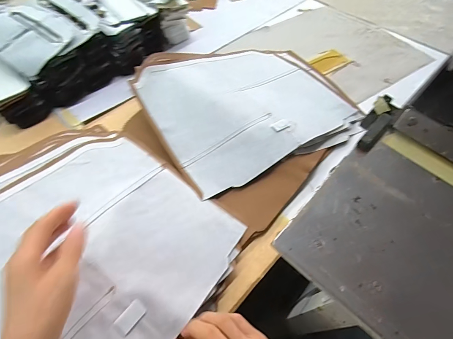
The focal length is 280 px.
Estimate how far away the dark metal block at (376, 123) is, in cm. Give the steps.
Edges: (392, 98), (356, 148)
Actual size ≈ 9.4 cm
Size in the image = √((392 − 356)² + (148 − 98)²) = 62 px
Depth = focal length × actual size / size in the image = 280 × 9.4 / 62 = 42.5 cm
